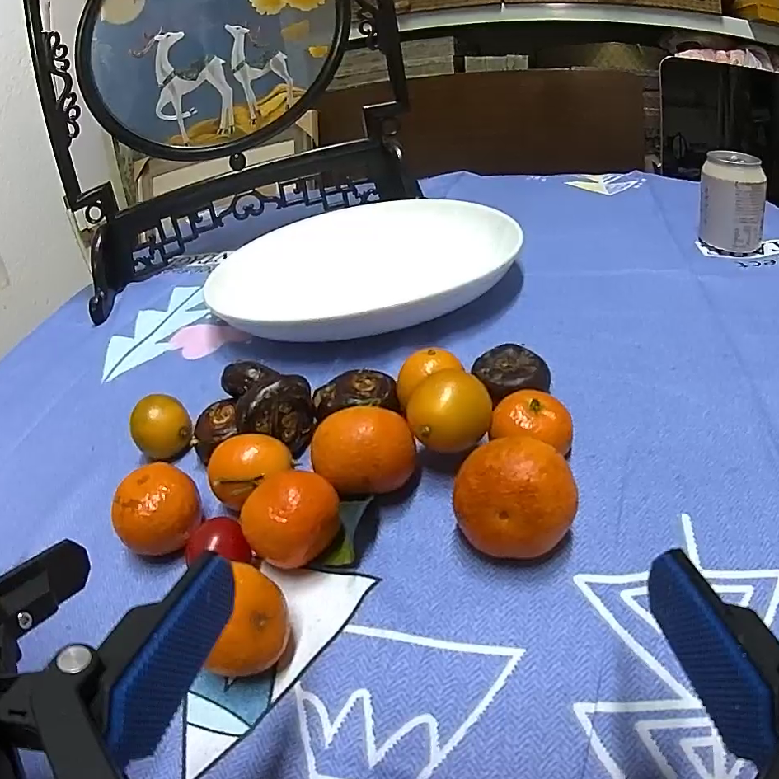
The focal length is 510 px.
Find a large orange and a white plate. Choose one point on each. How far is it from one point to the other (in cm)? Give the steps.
Large orange: at (514, 493), depth ≈ 16.9 cm
White plate: at (387, 265), depth ≈ 41.8 cm
Offset across the image ≈ 16.6 cm
Depth offset = 41.8 − 16.9 = 24.9 cm
Distance = √(offset across the image² + depth offset²) = √(16.6² + 24.9²) = 29.9 cm
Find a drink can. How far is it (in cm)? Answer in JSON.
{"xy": [734, 184], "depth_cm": 35.7}
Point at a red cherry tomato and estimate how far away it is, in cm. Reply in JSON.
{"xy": [222, 533], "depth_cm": 18.3}
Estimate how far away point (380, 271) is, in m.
0.410
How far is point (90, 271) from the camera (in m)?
1.246
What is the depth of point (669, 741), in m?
0.119
